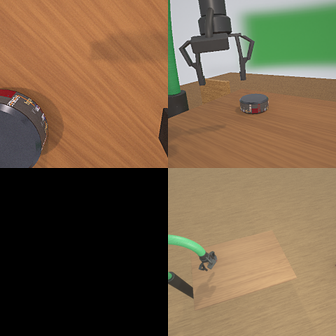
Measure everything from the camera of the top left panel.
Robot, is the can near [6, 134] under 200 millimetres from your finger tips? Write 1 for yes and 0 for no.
1
